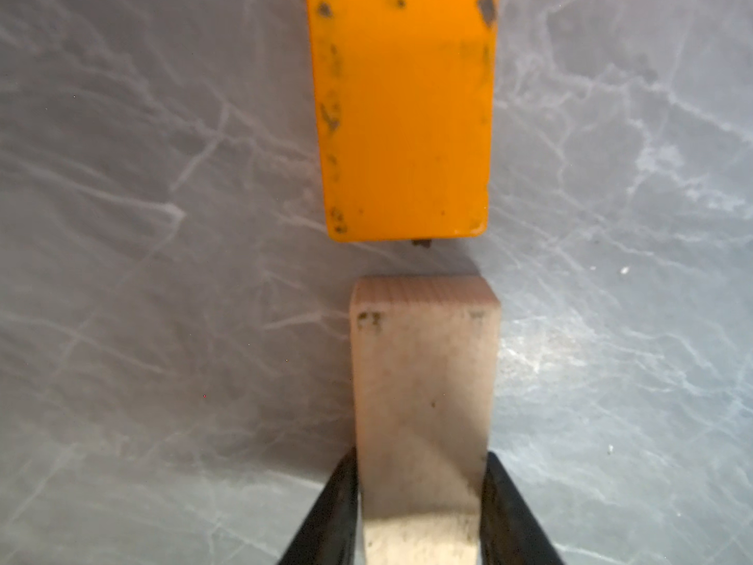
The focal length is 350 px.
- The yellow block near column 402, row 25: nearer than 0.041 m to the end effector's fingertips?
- no
